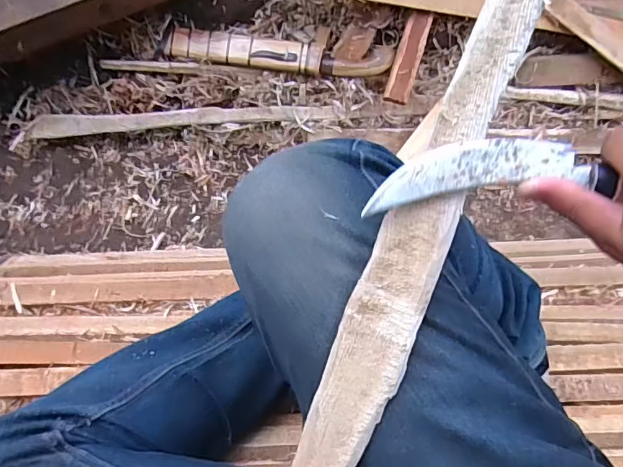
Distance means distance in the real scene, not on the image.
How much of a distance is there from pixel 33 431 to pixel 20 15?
750mm

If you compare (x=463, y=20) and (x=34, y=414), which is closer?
(x=34, y=414)

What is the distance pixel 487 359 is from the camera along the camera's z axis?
0.970 feet

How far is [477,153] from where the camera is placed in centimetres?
25.3

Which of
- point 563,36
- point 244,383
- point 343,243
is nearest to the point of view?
point 343,243

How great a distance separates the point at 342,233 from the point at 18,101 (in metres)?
1.006

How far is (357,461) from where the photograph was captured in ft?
0.949

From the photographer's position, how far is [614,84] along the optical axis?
0.956 meters

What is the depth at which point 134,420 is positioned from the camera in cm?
41.5

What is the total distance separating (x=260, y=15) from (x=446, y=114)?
79.8 cm

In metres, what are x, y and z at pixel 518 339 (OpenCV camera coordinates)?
(0.224, 0.115, 0.523)

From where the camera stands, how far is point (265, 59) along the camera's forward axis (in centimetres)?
94.1

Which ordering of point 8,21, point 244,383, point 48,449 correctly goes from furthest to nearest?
1. point 8,21
2. point 244,383
3. point 48,449

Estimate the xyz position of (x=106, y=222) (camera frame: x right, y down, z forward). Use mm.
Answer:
(-399, -21, 940)

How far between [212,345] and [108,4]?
2.259 ft

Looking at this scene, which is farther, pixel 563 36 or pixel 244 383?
pixel 563 36

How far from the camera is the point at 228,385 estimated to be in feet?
1.569

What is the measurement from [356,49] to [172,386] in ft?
2.390

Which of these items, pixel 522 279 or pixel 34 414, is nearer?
pixel 34 414

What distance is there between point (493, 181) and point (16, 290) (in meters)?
0.699

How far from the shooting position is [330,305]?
28.7 cm

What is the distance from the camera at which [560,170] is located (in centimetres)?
24.7

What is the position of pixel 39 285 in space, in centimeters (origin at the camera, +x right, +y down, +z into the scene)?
(-40.0, 7.6, 71.2)
